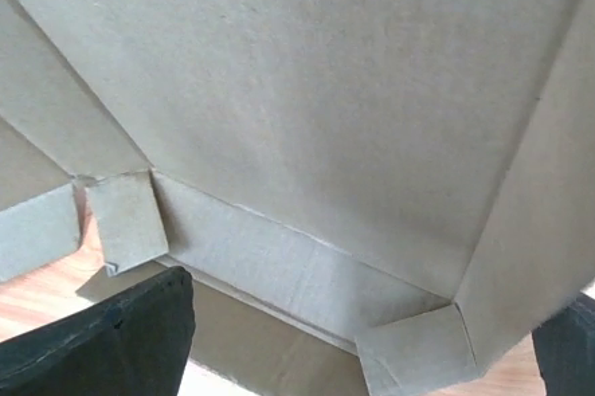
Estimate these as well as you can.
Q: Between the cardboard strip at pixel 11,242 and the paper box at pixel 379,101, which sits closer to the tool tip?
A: the paper box
